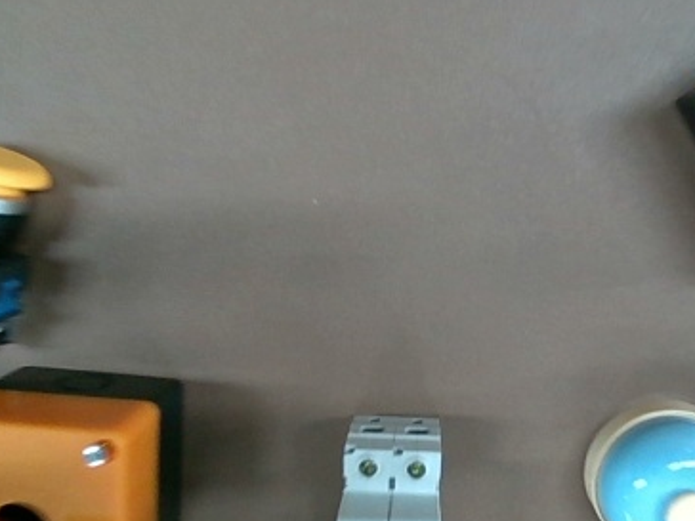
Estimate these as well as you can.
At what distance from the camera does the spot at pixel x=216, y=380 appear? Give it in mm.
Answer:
about 315 millimeters
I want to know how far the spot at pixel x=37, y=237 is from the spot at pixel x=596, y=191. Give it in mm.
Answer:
about 226 millimeters
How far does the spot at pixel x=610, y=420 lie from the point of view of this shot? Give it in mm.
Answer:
about 297 millimeters
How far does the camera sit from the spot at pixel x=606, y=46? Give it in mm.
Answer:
about 278 millimeters
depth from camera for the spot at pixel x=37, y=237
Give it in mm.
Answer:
about 315 millimeters
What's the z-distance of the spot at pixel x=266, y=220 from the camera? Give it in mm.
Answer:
about 303 millimeters
